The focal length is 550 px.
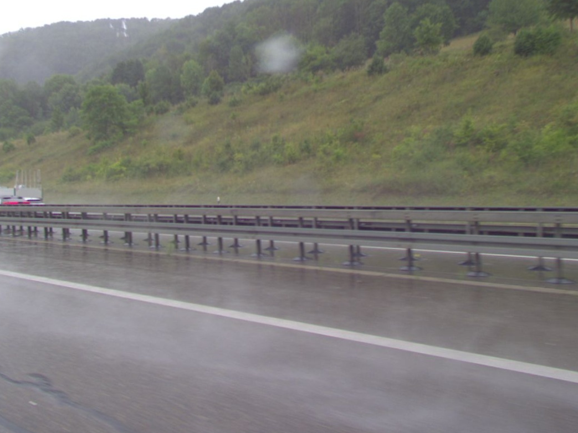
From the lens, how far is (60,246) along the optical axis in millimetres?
17796

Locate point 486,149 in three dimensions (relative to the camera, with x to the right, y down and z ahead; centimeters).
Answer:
(1318, -439, 3803)

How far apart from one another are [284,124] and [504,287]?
5264 cm

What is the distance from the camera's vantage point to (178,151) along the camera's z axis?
194ft

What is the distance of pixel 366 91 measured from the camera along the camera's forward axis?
2351 inches

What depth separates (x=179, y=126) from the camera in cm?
7605

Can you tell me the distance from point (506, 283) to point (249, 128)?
56018 millimetres

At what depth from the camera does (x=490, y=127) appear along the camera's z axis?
3802cm

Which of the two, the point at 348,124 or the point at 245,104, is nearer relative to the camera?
the point at 348,124

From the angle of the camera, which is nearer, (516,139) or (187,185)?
(516,139)

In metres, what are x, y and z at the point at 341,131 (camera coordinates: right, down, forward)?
(4.74, -7.63, 51.17)

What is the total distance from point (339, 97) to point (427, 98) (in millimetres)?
12733

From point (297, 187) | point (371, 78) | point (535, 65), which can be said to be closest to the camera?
point (297, 187)

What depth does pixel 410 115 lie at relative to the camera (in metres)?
49.3

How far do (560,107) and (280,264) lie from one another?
3277 centimetres

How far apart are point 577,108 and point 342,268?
31843mm

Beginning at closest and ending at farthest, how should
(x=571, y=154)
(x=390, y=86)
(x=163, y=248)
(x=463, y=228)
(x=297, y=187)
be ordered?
(x=463, y=228), (x=163, y=248), (x=571, y=154), (x=297, y=187), (x=390, y=86)

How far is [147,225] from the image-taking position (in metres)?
15.6

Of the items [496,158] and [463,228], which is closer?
[463,228]

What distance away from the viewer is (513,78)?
161 feet

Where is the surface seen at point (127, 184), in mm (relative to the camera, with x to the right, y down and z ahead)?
(-17457, -3389, 58546)

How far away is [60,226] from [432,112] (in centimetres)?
3648

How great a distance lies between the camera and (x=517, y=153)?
33724 millimetres
